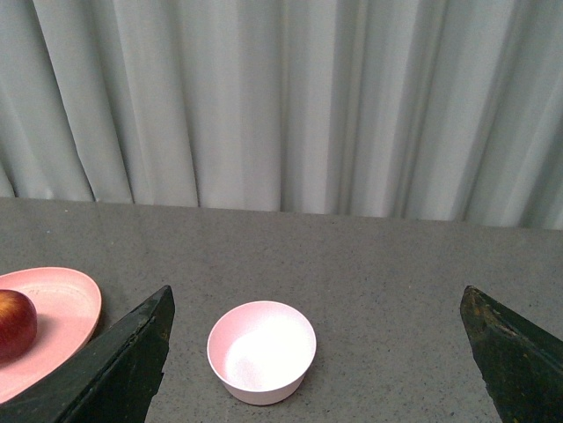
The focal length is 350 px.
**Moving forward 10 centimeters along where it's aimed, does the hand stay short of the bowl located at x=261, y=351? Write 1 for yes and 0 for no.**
1

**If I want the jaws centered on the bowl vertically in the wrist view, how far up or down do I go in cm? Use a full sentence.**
Seen from the wrist camera, the bowl sits off the gripper axis vertically, at 28.4 centimeters down.

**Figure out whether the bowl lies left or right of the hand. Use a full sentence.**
To line up with the bowl, the gripper must shift left.

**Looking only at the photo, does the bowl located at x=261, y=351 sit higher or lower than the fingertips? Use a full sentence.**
The bowl located at x=261, y=351 is lower in the photo.

